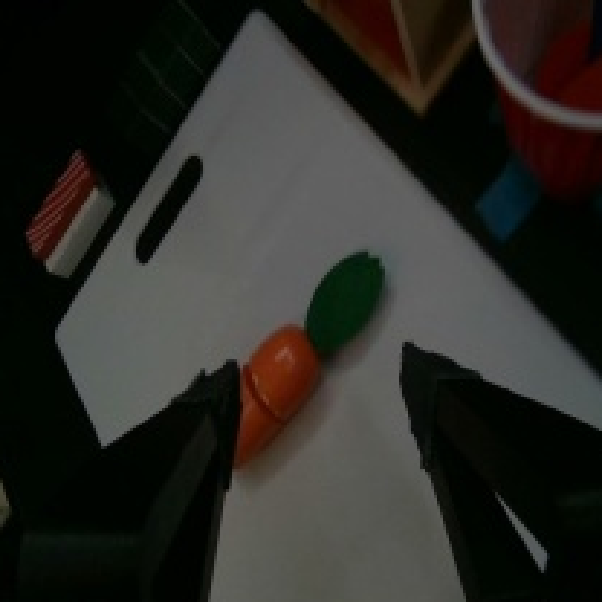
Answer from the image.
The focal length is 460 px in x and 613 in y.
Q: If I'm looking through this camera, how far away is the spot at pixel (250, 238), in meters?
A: That's 0.360 m.
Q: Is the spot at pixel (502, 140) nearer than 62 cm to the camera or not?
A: Yes
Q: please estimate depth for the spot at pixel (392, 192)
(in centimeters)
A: It's about 31.9 cm away.
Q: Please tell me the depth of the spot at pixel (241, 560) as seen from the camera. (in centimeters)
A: It's about 31.8 cm away.
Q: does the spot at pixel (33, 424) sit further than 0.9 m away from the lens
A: No
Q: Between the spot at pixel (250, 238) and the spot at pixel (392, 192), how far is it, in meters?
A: Around 0.113 m.
